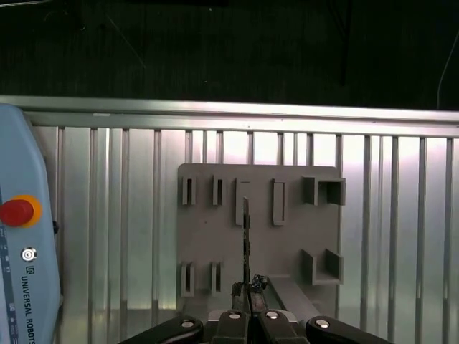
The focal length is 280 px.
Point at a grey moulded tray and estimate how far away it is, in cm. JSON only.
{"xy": [287, 243], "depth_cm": 36.4}
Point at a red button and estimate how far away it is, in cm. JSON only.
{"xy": [16, 213], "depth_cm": 29.7}
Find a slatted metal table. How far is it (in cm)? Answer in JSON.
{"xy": [401, 215], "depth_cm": 38.1}
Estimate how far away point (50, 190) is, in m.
0.347
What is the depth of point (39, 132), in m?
0.346
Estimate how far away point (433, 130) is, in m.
0.383
